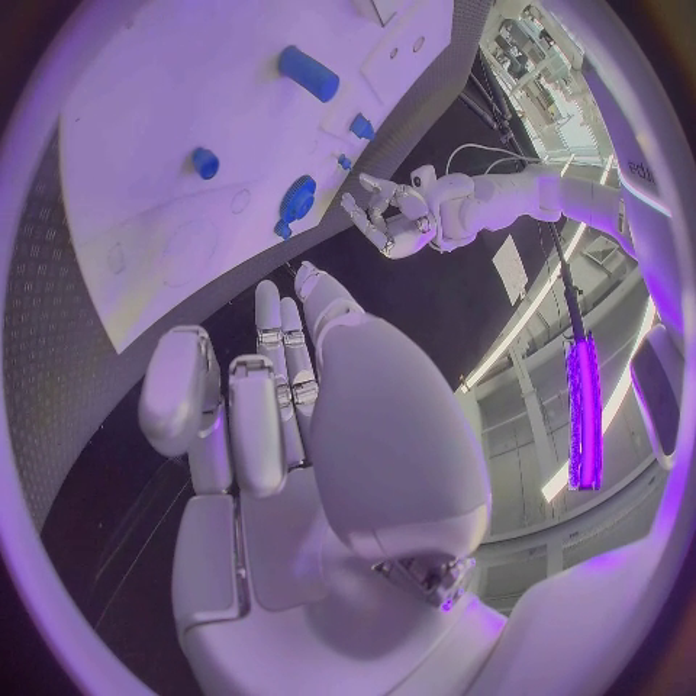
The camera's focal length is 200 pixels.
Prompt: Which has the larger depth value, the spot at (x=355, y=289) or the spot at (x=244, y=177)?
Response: The spot at (x=355, y=289)

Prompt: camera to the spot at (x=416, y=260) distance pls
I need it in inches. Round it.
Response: Around 40 inches

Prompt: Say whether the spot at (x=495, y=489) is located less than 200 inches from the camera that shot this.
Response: Yep

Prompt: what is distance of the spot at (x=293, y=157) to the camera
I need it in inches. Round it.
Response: Around 7 inches

